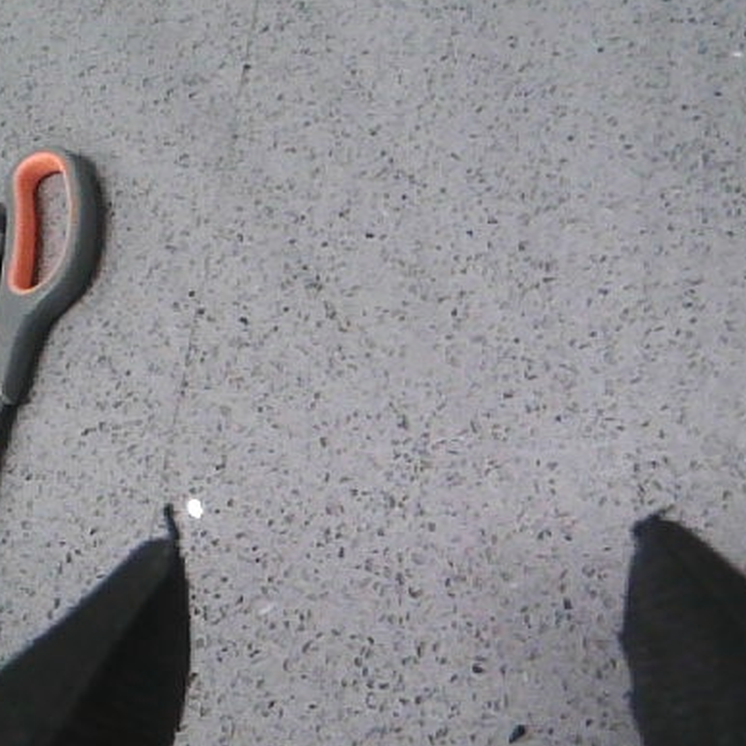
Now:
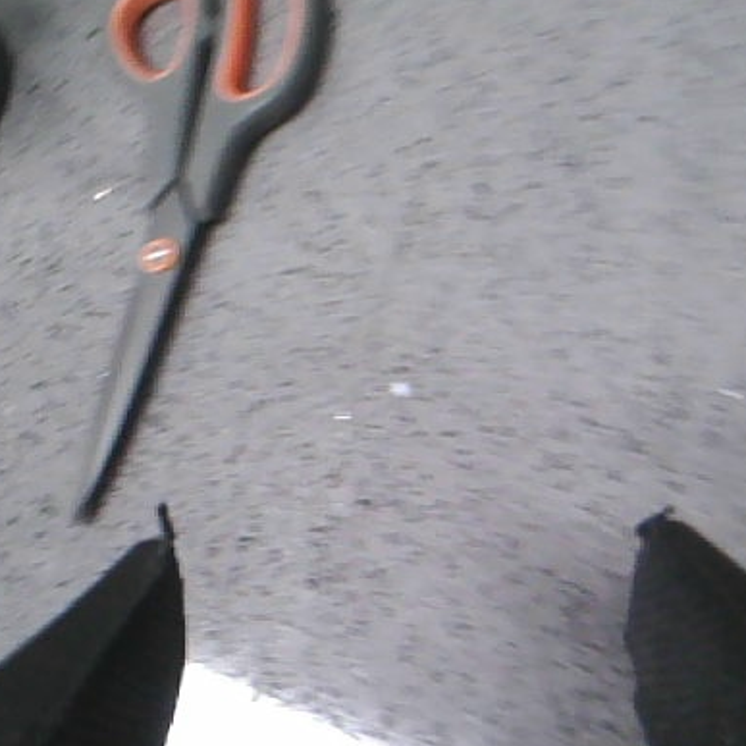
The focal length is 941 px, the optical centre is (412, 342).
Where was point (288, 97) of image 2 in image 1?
[72, 281]
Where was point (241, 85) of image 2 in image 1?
[31, 281]
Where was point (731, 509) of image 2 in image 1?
[485, 540]
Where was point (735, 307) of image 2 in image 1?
[462, 368]
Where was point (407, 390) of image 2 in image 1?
[200, 507]
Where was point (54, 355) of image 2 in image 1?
out of view
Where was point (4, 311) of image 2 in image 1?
out of view
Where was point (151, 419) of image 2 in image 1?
out of view
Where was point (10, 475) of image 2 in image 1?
out of view
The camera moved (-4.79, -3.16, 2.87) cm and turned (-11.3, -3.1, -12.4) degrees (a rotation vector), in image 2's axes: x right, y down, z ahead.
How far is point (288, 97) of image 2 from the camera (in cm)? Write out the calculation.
Match in image 1: (72, 281)
Lens distortion: small
With the camera's turn undone = (72, 281) rotated by (11.3, 3.1, 12.4) degrees = (158, 25)
Parallax in x = 158 - 288 = -130 px
Pixels from centre = 158 - 412 = -254 px
Depth = (focal length * move right - pixels from centre * move ahead) / parallax = (941 * (-4.79) - (-254) * 2.87) / (-130) = (-4507.39 - (-728.98)) / (-130) = -3778.41 / (-130) = 29.1 cm
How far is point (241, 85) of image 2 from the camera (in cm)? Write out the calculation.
Match in image 1: (31, 281)
Lens distortion: small
With the camera's turn undone = (31, 281) rotated by (11.3, 3.1, 12.4) degrees = (117, 16)
Parallax in x = 117 - 241 = -124 px
Pixels from centre = 117 - 412 = -295 px
Depth = (focal length * move right - pixels from centre * move ahead) / parallax = (941 * (-4.79) - (-295) * 2.87) / (-124) = (-4507.39 - (-846.65)) / (-124) = -3660.74 / (-124) = 29.5 cm
